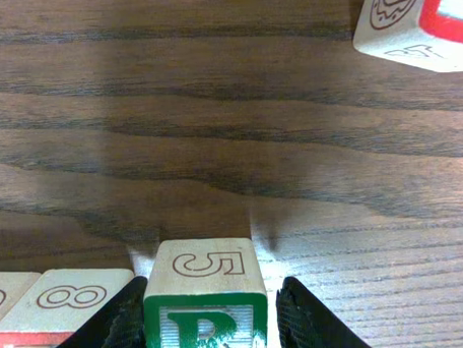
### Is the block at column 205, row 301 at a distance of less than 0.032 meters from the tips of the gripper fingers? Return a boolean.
True

